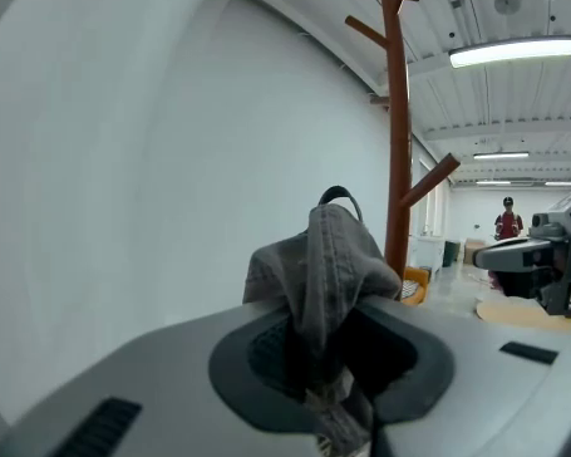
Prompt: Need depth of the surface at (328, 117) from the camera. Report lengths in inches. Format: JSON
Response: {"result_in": 56.7}

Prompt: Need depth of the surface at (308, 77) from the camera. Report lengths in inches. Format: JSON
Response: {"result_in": 49.3}

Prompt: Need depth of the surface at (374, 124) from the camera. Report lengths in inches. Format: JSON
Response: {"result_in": 72.0}

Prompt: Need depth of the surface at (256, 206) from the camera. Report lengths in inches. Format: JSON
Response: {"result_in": 48.8}

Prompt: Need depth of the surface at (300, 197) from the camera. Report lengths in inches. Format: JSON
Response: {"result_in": 55.8}

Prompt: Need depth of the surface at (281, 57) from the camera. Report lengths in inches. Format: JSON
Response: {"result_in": 43.0}

